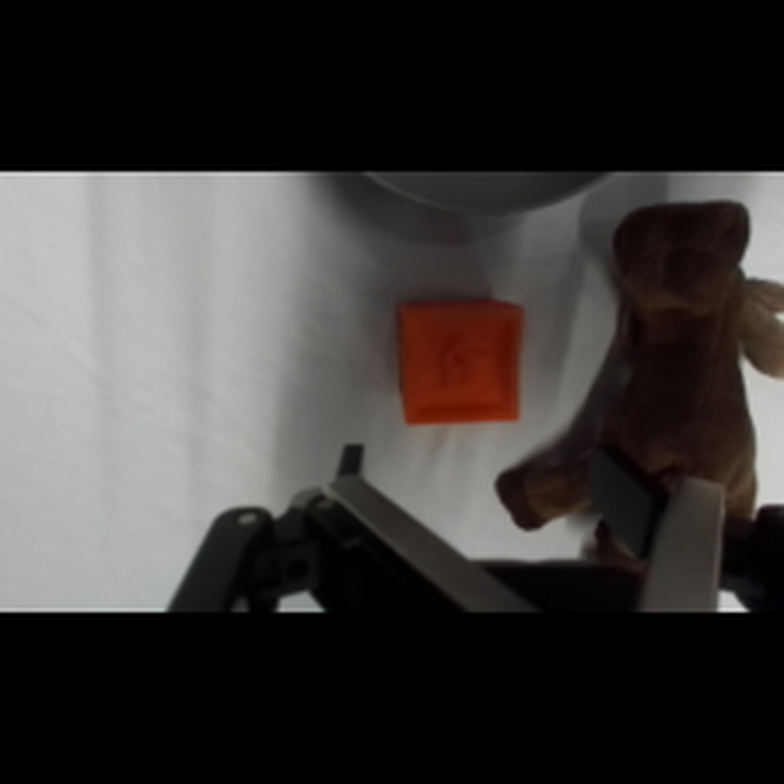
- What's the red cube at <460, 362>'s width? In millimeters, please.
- about 55 millimeters
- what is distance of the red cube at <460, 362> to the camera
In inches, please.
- about 7.7 inches
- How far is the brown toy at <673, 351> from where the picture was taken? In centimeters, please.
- about 20.5 centimeters
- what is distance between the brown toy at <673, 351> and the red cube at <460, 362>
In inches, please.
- about 4.1 inches
